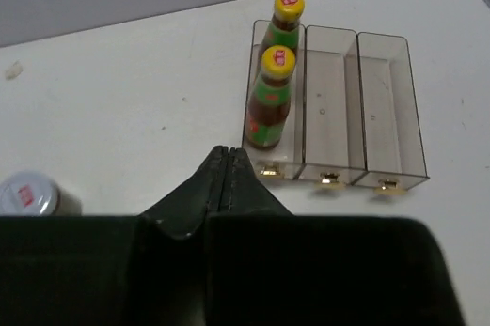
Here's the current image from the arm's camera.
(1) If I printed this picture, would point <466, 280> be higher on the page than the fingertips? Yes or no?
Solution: no
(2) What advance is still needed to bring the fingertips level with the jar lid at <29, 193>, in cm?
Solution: 9.7 cm
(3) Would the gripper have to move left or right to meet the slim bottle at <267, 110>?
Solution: right
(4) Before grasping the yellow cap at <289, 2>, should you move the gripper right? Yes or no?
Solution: yes
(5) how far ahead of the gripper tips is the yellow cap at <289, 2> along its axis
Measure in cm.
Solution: 26.5 cm
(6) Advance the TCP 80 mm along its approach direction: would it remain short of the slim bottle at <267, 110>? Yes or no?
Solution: yes
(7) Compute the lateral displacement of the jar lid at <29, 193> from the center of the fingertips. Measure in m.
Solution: 0.221 m left
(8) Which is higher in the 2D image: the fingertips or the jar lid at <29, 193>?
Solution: the fingertips
